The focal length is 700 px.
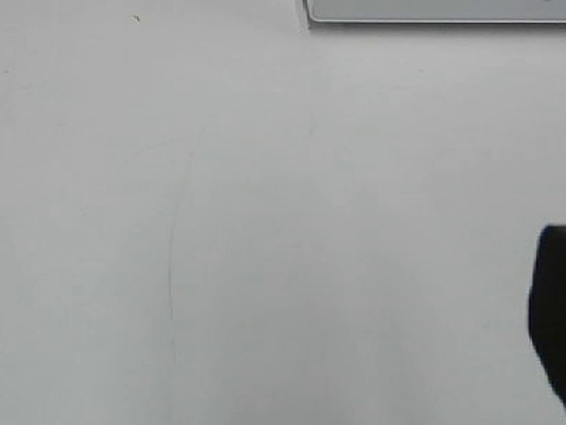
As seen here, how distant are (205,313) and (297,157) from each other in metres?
0.127

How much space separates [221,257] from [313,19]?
0.214 metres

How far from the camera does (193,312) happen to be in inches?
15.68

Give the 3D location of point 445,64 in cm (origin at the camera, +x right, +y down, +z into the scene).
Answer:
(12.3, -11.2, 52.7)

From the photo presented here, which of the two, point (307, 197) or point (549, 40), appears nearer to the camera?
point (307, 197)

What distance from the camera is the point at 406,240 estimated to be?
0.436m

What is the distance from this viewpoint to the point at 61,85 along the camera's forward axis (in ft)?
1.595

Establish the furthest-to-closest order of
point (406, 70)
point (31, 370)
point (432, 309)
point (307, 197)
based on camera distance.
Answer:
point (406, 70) → point (307, 197) → point (432, 309) → point (31, 370)

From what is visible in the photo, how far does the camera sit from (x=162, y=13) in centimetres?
53.6

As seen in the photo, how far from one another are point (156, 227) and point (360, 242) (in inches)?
4.92

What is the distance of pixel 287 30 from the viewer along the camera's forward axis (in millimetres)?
536

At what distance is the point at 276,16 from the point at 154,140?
15.7cm

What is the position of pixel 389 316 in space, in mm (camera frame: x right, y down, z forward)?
(60, 58, 406)

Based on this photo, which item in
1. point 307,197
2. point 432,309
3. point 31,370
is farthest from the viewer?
point 307,197

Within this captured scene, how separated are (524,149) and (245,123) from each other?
0.192m

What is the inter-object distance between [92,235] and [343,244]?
152 millimetres

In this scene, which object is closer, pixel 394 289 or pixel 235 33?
pixel 394 289

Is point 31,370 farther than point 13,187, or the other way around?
point 13,187

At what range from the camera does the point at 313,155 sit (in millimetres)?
467

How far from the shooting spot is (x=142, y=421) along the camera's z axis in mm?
364

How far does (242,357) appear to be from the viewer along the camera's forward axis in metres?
0.386

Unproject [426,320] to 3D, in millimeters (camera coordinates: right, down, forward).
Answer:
(81, 61, 406)

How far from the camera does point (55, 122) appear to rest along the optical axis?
467 mm
